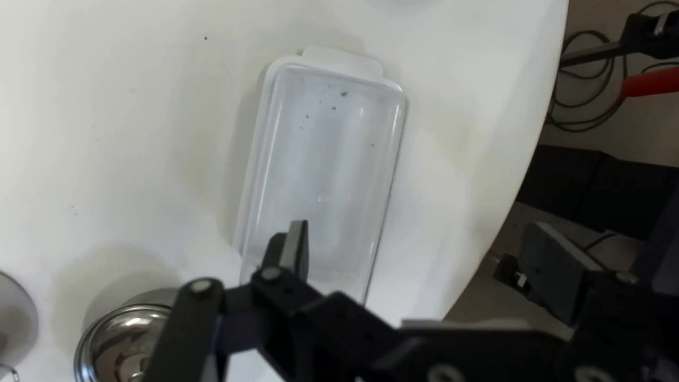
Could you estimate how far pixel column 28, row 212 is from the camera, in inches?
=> 11.3
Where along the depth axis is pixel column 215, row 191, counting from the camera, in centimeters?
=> 29.7
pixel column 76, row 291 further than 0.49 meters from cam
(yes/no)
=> no
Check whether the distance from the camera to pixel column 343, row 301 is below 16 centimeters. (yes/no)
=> yes
